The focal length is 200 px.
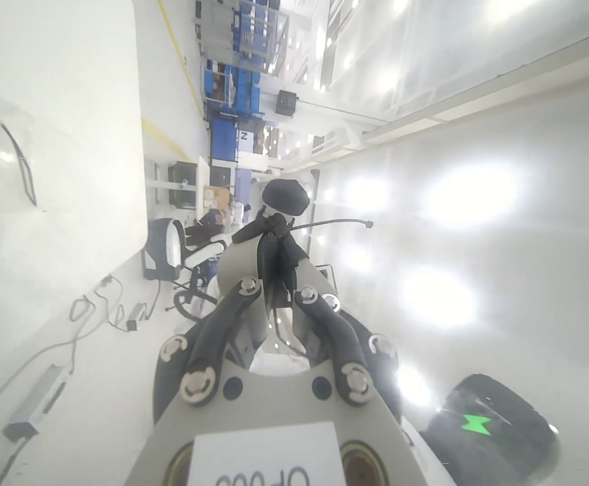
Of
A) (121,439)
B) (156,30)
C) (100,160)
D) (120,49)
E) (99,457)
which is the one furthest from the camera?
(156,30)

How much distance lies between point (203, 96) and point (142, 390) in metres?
6.156

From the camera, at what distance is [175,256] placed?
89.41 inches

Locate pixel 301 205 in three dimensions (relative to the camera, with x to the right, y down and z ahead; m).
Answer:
(0.006, -0.037, 0.199)

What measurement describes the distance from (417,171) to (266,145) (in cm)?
455.4

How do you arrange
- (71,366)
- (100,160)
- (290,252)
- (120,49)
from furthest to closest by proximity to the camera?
(71,366), (120,49), (100,160), (290,252)

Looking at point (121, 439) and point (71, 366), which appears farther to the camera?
point (121, 439)

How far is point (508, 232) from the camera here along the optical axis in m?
3.500

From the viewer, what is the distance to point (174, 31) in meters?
2.844

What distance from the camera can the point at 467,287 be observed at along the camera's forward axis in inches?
147.76

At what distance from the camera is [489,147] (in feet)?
12.365

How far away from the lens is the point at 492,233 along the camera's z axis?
3.630m

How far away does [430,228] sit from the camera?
4262 mm

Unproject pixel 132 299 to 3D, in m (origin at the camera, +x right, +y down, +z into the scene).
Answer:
(-1.625, 0.561, 1.962)

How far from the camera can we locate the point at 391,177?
5.067 m

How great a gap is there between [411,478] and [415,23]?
6.632 m

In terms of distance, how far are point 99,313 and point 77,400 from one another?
0.525 meters

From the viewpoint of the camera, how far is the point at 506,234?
351.6cm

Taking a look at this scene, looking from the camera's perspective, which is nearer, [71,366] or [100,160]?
[100,160]

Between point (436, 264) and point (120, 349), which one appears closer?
point (120, 349)

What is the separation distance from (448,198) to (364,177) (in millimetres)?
2036

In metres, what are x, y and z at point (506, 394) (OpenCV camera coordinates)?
(0.466, 0.333, 0.490)

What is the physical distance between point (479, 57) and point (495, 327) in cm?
445.6
